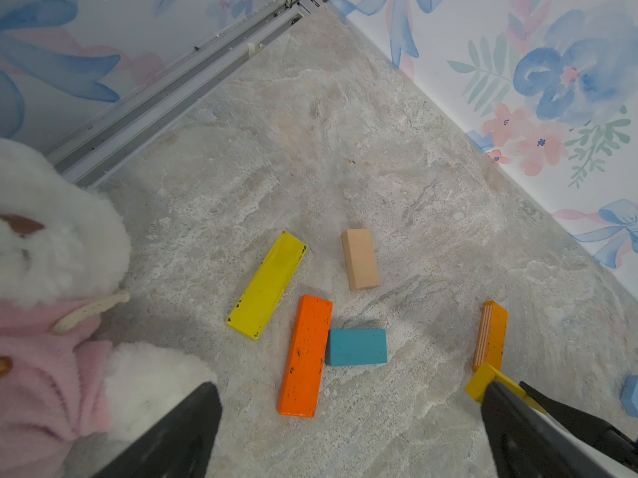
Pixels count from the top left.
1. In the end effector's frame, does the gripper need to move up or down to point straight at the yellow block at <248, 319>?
down
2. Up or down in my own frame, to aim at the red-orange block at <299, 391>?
down
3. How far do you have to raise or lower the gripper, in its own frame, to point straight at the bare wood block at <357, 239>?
down 4.7 centimeters
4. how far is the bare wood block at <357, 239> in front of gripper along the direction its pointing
19.4 centimeters
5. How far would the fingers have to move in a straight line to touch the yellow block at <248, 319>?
15.4 centimeters
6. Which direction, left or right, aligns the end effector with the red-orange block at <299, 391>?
left
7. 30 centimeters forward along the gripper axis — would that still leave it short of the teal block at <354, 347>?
no
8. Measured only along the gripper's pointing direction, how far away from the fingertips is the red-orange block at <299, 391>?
8.4 centimeters
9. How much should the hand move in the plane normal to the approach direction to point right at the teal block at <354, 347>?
right 0.1 centimeters, then down 11.4 centimeters
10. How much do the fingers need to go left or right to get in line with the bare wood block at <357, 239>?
right 0.4 centimeters
